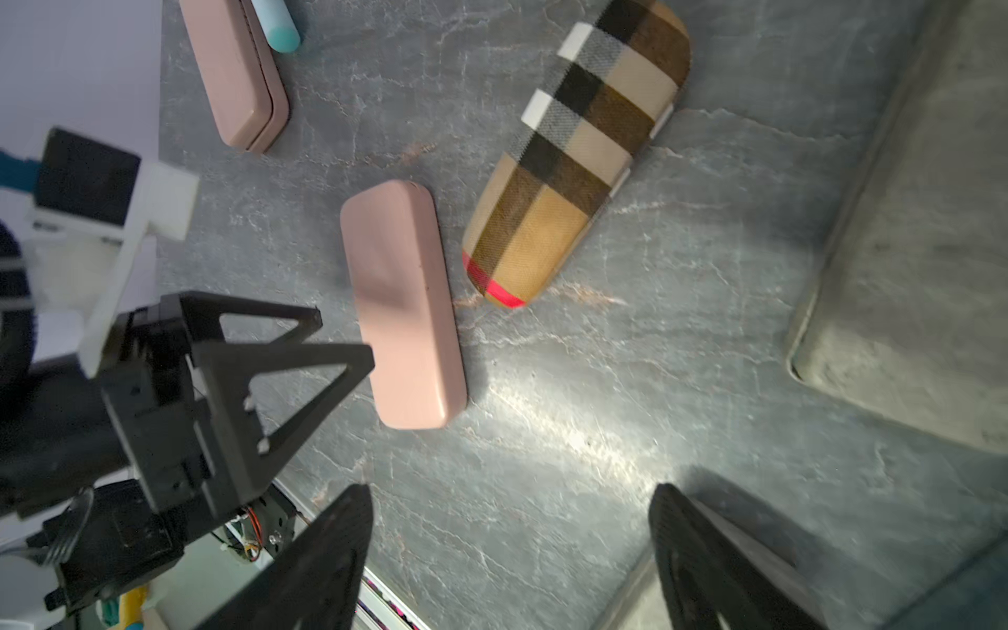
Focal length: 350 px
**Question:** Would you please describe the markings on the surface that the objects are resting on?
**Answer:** The grey surface has thin, pale, marble-like veins with a few brownish patches.

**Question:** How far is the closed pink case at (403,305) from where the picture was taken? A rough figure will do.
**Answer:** approx. 24 centimetres

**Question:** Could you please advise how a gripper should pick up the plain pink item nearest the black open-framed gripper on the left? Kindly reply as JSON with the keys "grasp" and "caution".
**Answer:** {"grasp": "Close the fingers across its narrow sides, near the middle of its length.", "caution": "Use gentle, even pressure so that it isn't scratched or squashed."}

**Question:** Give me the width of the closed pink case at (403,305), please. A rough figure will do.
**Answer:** approx. 7 centimetres

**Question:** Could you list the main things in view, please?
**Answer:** Two pink cases, a checked case, a light blue cylindrical item, black gripper parts, greyish flat-topped objects, a grey veined surface

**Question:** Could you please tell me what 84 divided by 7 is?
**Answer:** It's 12

